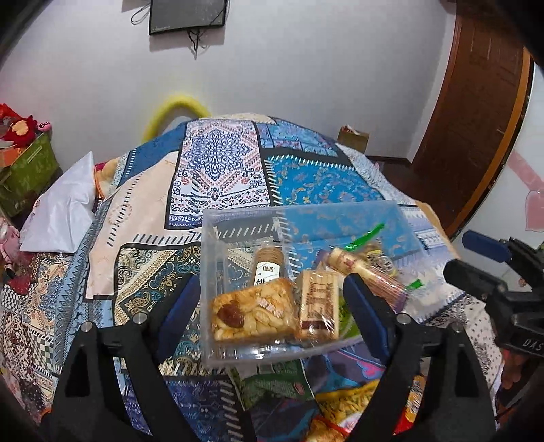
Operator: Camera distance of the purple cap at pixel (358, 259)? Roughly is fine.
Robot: no purple cap in view
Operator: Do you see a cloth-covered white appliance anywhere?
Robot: no
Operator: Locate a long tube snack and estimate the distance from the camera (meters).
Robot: (367, 272), 0.20 metres
